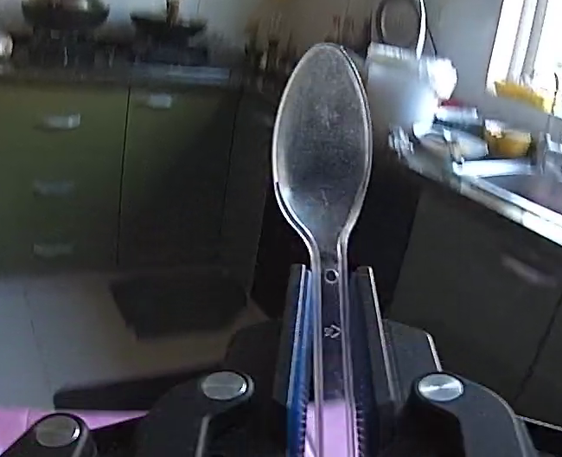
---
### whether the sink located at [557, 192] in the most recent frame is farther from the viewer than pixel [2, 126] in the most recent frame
No

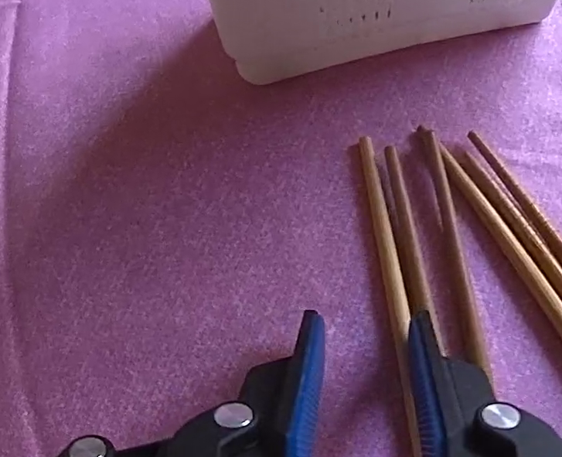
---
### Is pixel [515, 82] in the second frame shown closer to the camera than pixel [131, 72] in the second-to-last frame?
Yes

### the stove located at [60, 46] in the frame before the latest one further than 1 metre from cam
Yes

